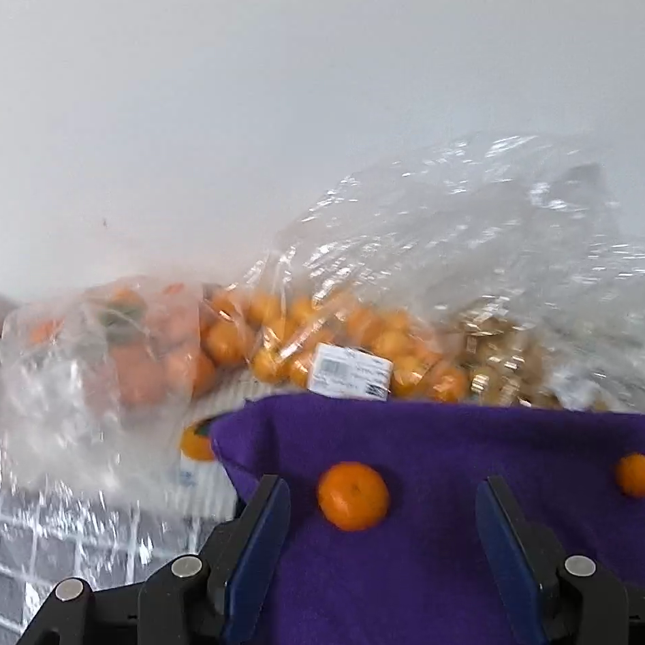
(1) Going from the purple towel at (458, 559) to the mandarin at (354, 495), what are the camera-frame left/right, up/down and forward/back distances?
Solution: left 0.063 meters / up 0.045 meters / back 0.005 meters
(2) The smaller kumquat stays put; if you carried the mandarin there, would you move it right or left across the image?
Solution: right
(3) Is the width of the mandarin shorter than 0.07 meters?
Solution: yes
